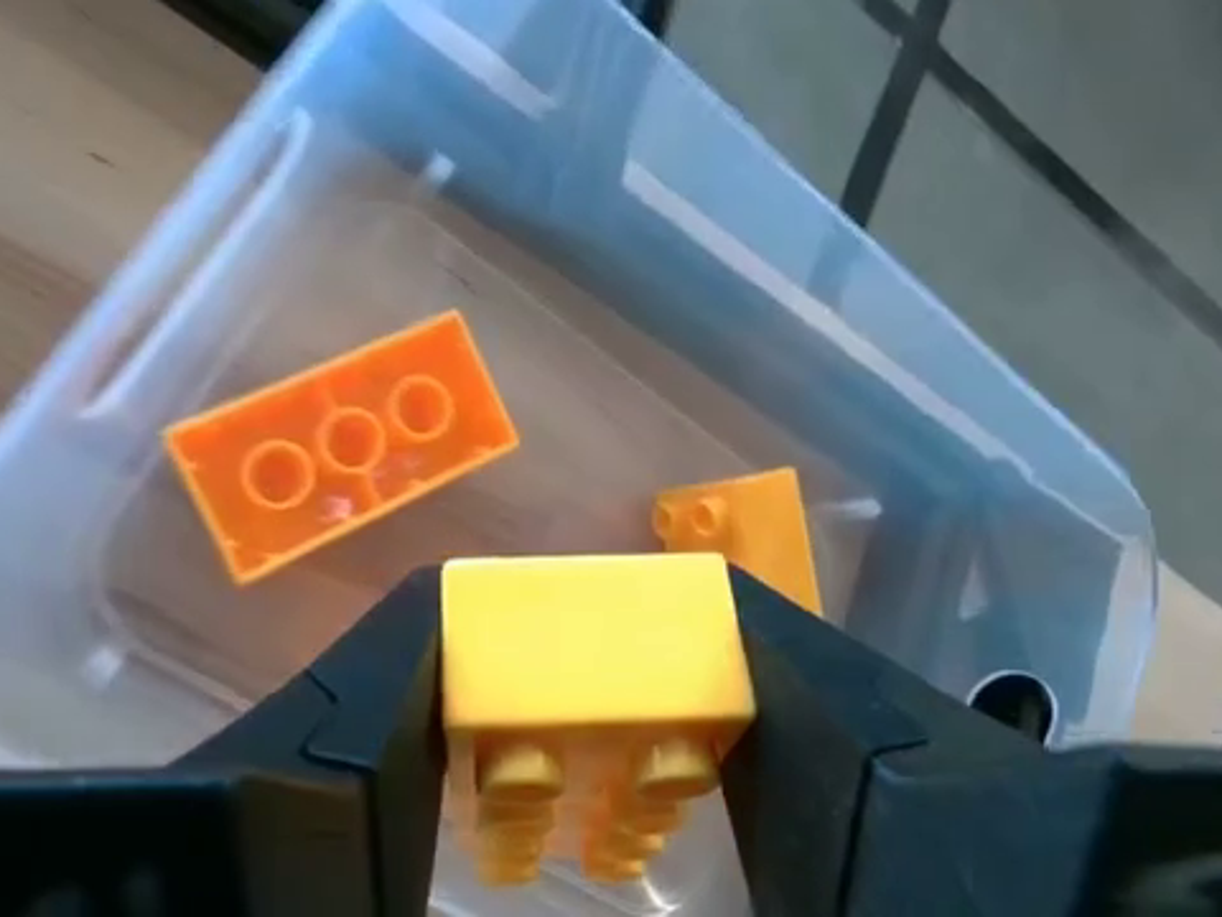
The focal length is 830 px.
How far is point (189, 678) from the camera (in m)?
0.18
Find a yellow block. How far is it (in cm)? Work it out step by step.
Pixel: (599, 704)
Opposite edges: (443, 722), (753, 714)
Size in pixels = √((753 − 443)² + (722 − 714)²) = 310 px
Physical size ≈ 3.1 cm
Distance = focal length × physical size / size in pixels = 830 × 3.1 / 310 = 8.3 cm
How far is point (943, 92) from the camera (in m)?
1.61
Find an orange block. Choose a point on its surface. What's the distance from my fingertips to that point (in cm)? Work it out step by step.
Where the fingertips would meet: at (574, 603), depth ≈ 10.9 cm
Orange block: at (322, 449), depth ≈ 16.4 cm
Forward = object depth − fingertip depth = 16.4 − 10.9 = 5.5 cm
Right of the fingertips ≈ -4.5 cm
Down from the fingertips ≈ -2.1 cm
Total distance = √(forward² + right² + down²) = √(5.5² + (-4.5)² + (-2.1)²) = 7.4 cm
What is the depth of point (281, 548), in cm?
16.1
